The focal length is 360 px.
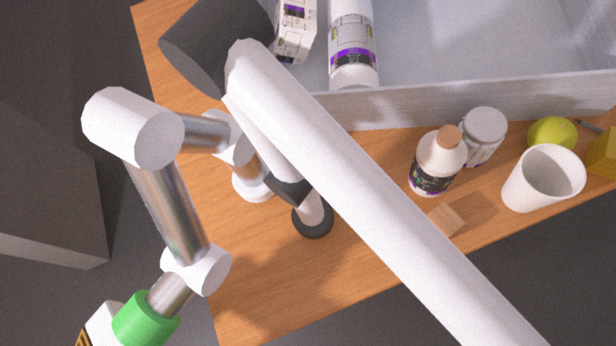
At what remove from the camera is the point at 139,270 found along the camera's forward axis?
1.326 metres

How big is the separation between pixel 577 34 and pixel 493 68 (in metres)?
0.158

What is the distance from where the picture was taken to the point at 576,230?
46.57 inches

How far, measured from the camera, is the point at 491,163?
59.8 centimetres

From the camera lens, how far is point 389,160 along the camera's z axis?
2.049 feet

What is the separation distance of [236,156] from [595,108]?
1.913 ft

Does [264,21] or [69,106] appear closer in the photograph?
[264,21]

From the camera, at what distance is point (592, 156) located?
56.4cm

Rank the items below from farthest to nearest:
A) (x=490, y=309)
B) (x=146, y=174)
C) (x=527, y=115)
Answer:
(x=527, y=115) > (x=146, y=174) > (x=490, y=309)

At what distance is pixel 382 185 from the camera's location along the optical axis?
215mm

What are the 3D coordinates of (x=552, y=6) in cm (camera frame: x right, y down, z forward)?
(47.9, -32.6, 70.1)

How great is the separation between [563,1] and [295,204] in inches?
27.02

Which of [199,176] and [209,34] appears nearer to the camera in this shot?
[209,34]

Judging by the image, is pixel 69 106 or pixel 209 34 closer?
pixel 209 34

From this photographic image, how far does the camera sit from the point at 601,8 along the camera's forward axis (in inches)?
23.19

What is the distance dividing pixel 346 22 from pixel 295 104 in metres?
0.486

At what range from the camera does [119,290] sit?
1308mm

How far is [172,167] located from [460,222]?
408 mm

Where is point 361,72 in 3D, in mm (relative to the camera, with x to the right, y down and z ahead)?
(90, -168, 596)

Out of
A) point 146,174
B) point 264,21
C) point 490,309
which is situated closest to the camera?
point 490,309

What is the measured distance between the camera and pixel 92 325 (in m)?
0.455

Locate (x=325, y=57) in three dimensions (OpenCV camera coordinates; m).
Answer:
(0.036, -0.235, 0.726)

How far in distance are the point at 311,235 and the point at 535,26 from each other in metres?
0.590
